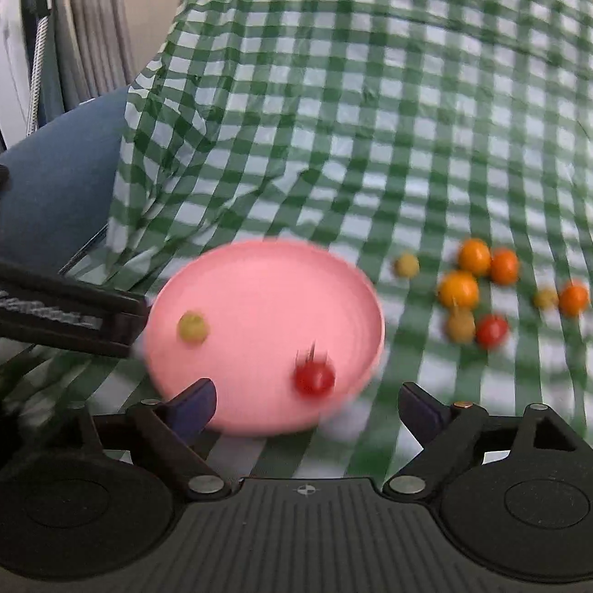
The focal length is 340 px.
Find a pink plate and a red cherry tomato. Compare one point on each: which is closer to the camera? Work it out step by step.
Pink plate: at (269, 299), depth: about 31.1 cm
Red cherry tomato: at (492, 330), depth: about 26.9 cm
Comparison: 26.9 < 31.1
Closer: red cherry tomato
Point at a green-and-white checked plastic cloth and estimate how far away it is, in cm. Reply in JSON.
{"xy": [370, 129], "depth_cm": 47.3}
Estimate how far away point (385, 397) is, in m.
0.249
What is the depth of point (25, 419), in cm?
21.3
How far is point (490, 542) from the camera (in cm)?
3.8
